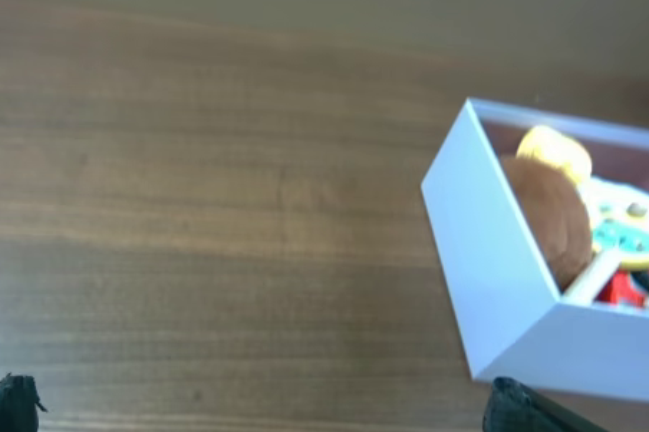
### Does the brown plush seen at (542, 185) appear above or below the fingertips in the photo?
The brown plush seen at (542, 185) appears above the fingertips in the photo.

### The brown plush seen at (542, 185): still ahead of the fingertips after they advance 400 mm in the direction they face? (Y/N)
N

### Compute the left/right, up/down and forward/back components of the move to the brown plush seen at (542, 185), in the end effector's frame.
It's 184 mm right, 33 mm down and 219 mm forward in the gripper's frame.

